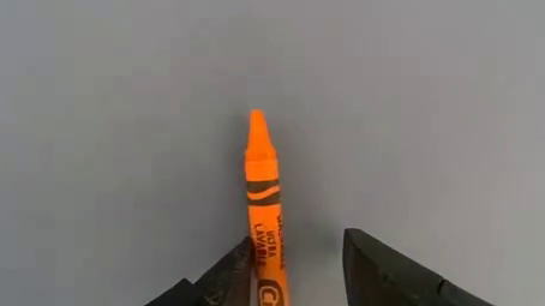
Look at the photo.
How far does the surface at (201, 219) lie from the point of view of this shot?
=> I'd say 10.2 cm.
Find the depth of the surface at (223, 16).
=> Approximately 10.0 cm.
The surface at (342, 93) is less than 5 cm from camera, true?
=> no
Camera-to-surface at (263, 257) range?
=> That's 9.8 cm.
